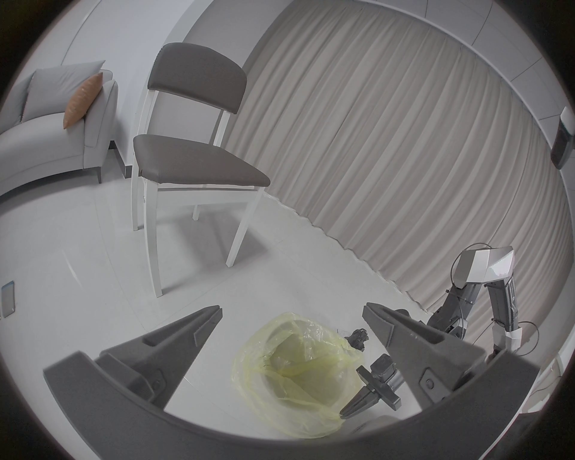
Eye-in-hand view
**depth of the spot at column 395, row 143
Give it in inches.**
That's 42.3 in.

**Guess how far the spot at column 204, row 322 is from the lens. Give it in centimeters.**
That's 6.6 cm.

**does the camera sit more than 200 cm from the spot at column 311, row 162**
no

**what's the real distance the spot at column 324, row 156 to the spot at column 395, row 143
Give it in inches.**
Best guess: 26.2 in.

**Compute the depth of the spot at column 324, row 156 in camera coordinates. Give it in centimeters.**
Close to 139.8 cm.

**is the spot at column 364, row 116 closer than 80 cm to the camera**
no

